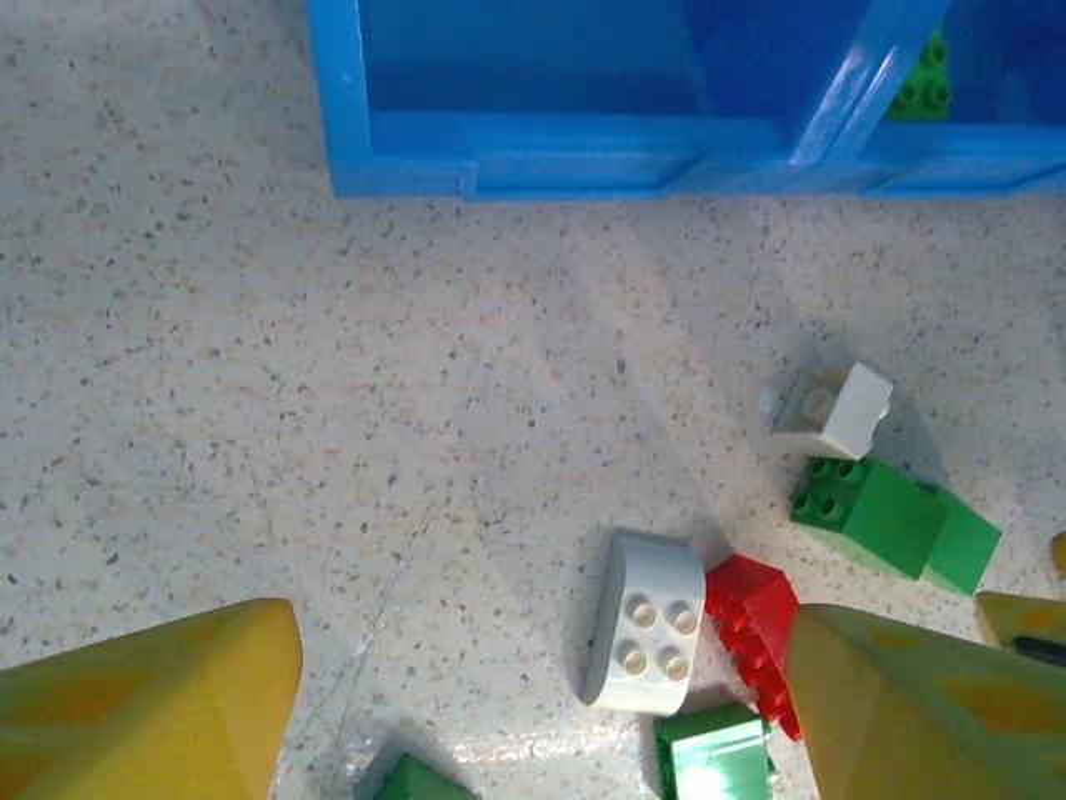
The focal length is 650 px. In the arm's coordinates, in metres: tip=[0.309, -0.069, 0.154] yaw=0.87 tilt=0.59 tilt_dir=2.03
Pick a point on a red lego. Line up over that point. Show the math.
Red lego: at (753, 604)
Spot straight below the gripper: (442, 519)
Gap right in the image ≈ 0.104 m
Gap up in the image ≈ -0.029 m
Image right, in the arm's axes = (cos(yaw), sin(yaw)) = (cos(0.87), sin(0.87)) = (0.645, 0.764)
Image up, in the arm's axes = (-sin(yaw), cos(yaw)) = (-0.764, 0.645)
Move = gap right × image right + gap up × image up = 0.104 × (0.645, 0.764) + (-0.029) × (-0.764, 0.645) = (0.089, 0.061) m
New position = tip + move = (0.309, -0.069) + (0.089, 0.061) = (0.398, -0.008) m
Distance to move = √(0.089² + 0.061²) = 0.108 m
Lined up already (within 0.02 m)? 0.108 ≥ 0.02, so no
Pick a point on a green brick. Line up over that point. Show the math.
Green brick: at (708, 750)
Spot straight below the gripper: (442, 519)
Gap right in the image ≈ 0.096 m
Gap up in the image ≈ -0.086 m
Image right, in the arm's axes = (cos(yaw), sin(yaw)) = (cos(0.87), sin(0.87)) = (0.645, 0.764)
Image up, in the arm's axes = (-sin(yaw), cos(yaw)) = (-0.764, 0.645)
Move = gap right × image right + gap up × image up = 0.096 × (0.645, 0.764) + (-0.086) × (-0.764, 0.645) = (0.128, 0.018) m
New position = tip + move = (0.309, -0.069) + (0.128, 0.018) = (0.437, -0.051) m
Distance to move = √(0.128² + 0.018²) = 0.129 m
Lined up already (within 0.02 m)? 0.129 ≥ 0.02, so no
